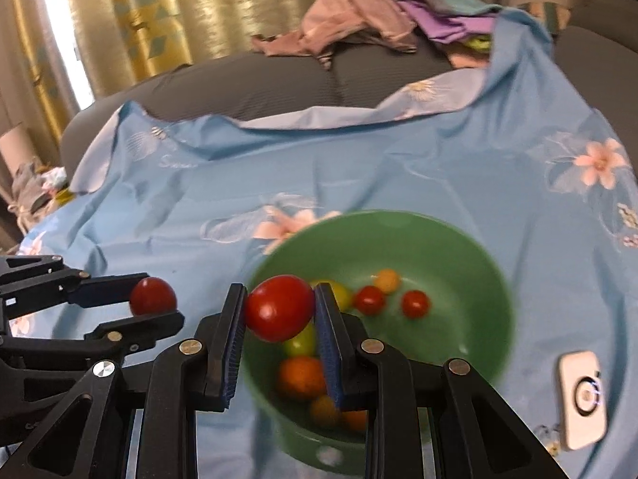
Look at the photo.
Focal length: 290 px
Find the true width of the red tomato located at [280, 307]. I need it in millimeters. 29 mm.
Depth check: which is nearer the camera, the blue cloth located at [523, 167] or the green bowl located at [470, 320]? The green bowl.
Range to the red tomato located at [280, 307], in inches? 4.3 in.
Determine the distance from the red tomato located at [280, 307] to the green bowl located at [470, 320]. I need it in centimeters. 19.4 cm.
